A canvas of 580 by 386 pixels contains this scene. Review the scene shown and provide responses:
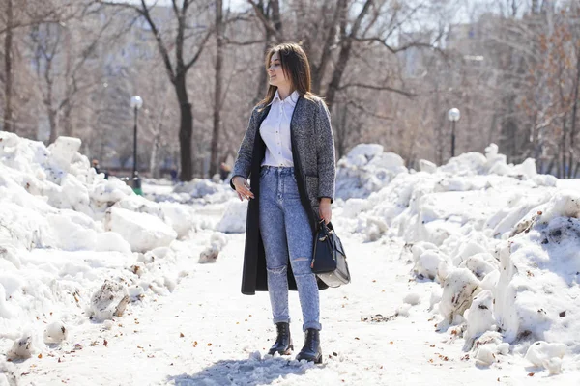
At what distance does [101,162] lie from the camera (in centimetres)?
5412

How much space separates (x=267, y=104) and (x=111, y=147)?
176 ft

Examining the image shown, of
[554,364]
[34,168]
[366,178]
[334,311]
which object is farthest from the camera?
[366,178]

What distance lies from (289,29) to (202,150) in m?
29.4

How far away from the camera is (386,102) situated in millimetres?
34000

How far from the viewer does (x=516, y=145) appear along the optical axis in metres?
36.2

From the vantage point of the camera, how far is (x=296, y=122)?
3.87 metres

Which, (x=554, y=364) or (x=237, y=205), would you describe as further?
(x=237, y=205)

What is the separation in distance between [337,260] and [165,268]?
11.9ft

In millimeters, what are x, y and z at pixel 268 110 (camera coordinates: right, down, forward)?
(-120, -458, 4062)

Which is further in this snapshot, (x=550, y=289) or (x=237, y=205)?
(x=237, y=205)

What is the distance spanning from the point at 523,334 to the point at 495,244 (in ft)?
7.24

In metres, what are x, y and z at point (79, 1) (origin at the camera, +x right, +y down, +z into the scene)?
(-6.01, -5.49, 20.97)

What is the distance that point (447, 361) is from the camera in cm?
384

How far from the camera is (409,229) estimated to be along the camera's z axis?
8.92 metres

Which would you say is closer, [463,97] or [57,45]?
[463,97]

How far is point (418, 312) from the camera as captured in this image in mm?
5152

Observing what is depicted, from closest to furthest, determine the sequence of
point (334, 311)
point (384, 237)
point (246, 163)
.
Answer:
1. point (246, 163)
2. point (334, 311)
3. point (384, 237)

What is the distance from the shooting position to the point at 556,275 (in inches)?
158

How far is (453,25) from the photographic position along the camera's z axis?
24531 millimetres

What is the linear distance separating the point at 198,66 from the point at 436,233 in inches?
1312

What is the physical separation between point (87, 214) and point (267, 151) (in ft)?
14.6

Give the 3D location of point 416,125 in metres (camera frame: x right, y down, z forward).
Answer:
(5.62, -2.99, 32.66)
